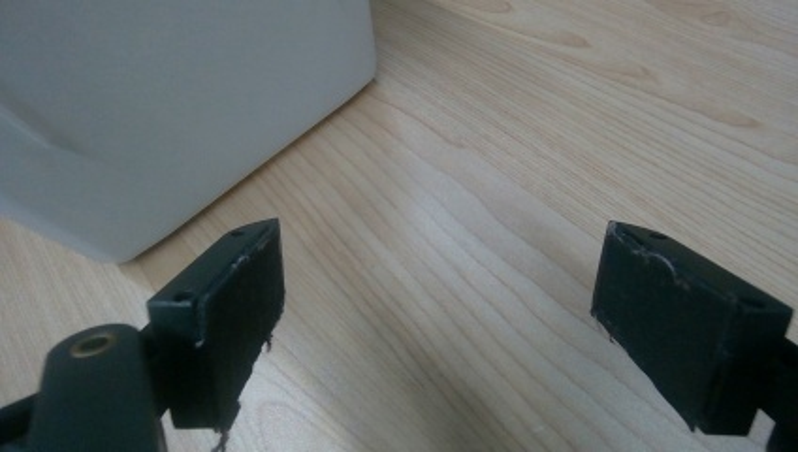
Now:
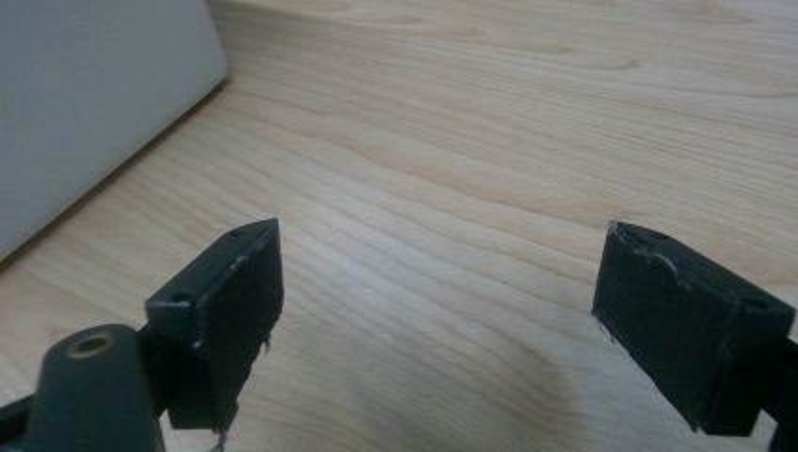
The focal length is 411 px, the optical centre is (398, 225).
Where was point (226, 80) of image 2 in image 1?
[373, 81]
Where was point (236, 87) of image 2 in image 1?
[380, 91]
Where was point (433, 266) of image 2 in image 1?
[526, 355]
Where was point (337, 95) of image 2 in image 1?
[476, 125]
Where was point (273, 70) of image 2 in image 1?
[418, 78]
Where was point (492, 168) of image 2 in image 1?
hidden
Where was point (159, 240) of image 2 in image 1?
[288, 246]
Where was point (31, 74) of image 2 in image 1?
[217, 93]
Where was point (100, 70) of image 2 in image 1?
[269, 84]
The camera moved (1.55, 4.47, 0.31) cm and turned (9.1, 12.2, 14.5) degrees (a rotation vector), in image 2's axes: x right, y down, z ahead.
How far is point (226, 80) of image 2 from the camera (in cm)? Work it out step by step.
Same point in image 1: (373, 81)
Lens distortion: small
With the camera's turn undone = (373, 81) rotated by (-9.1, -12.2, -14.5) degrees = (258, 168)
Parallax in y = 168 - 80 = 88 px
Pixels from centre = 168 - 225 = -57 px
Depth = (focal length · move down - pixels from centre · move ahead) / parallax = (411 · 4.47 - (-57) · 0.31) / 88 = (1837.17 - (-17.67)) / 88 = 1854.84 / 88 = 21.1 cm
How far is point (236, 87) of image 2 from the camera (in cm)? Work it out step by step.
Same point in image 1: (380, 91)
Lens distortion: small
With the camera's turn undone = (380, 91) rotated by (-9.1, -12.2, -14.5) degrees = (268, 176)
Parallax in y = 176 - 87 = 89 px
Pixels from centre = 176 - 225 = -49 px
Depth = (focal length · move down - pixels from centre · move ahead) / parallax = (411 · 4.47 - (-49) · 0.31) / 89 = (1837.17 - (-15.19)) / 89 = 1852.36 / 89 = 20.8 cm
